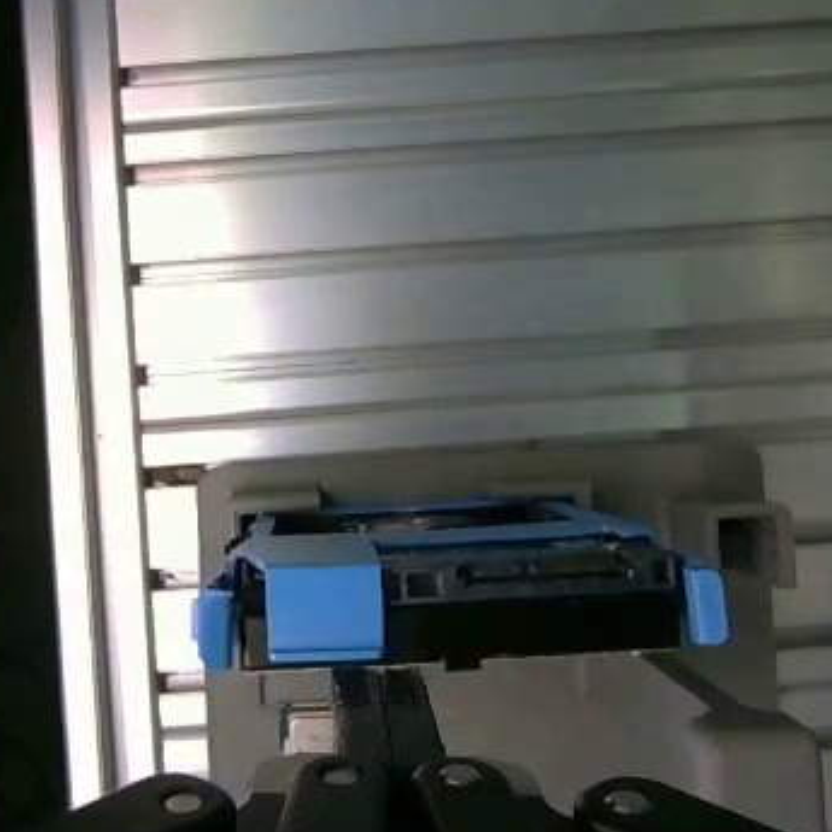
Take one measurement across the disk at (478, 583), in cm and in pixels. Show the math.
Real span ~ 11.3 cm
Opposite edges: (199, 597), (719, 572)
Apparent span = sqrt((719 - 199)**2 + (597 - 572)**2) = 521 px
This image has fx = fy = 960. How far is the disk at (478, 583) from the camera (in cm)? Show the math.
Depth = focal length * real span / apparent span = 960 * 11.3 / 521 = 20.8 cm
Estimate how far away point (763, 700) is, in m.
0.36
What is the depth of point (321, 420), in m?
0.37
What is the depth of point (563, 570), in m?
0.22
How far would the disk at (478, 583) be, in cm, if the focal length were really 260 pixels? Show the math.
Depth = focal length * real span / apparent span = 260 * 11.3 / 521 = 5.6 cm
